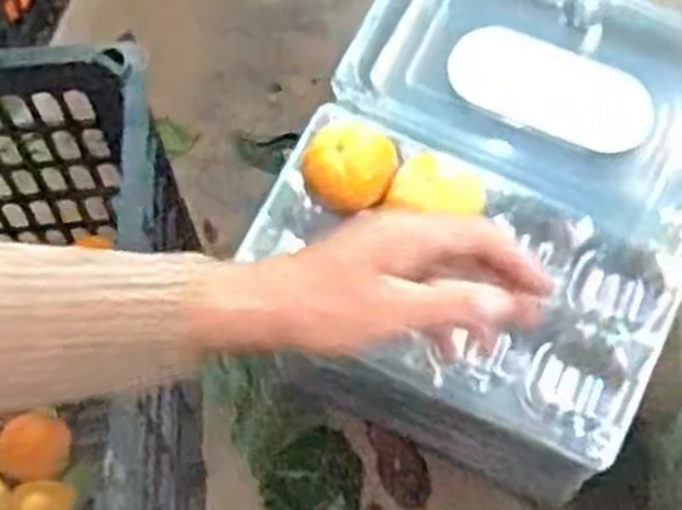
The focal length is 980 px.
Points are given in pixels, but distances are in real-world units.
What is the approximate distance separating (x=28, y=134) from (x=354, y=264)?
42.2 centimetres

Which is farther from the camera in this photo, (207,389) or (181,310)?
(207,389)

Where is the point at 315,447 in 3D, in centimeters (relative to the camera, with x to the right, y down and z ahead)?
(-2.1, 15.8, 81.9)

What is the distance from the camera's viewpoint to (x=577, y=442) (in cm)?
58.6

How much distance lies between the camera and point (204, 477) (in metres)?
0.824

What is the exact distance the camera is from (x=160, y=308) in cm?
42.2

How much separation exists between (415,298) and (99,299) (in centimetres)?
13.3

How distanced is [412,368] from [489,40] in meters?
0.243

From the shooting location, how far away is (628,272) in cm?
61.8

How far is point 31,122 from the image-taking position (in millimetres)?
750

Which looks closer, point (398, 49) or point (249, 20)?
point (398, 49)

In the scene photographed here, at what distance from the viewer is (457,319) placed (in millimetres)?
430

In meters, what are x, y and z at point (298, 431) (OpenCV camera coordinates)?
(-0.035, 0.146, 0.822)

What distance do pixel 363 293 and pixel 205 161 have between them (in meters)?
0.614

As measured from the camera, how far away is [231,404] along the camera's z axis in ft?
2.716

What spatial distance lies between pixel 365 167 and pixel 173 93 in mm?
475

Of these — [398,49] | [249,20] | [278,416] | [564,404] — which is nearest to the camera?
[564,404]

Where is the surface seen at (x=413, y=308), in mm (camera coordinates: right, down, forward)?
(31, 23, 420)

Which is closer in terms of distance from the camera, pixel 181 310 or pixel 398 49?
pixel 181 310

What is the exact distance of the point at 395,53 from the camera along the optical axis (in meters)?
0.676

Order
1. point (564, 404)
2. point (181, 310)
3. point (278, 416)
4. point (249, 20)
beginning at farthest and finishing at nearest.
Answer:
point (249, 20) > point (278, 416) > point (564, 404) > point (181, 310)

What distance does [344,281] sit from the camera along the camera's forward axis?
1.387ft

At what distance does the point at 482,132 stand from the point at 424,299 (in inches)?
10.87
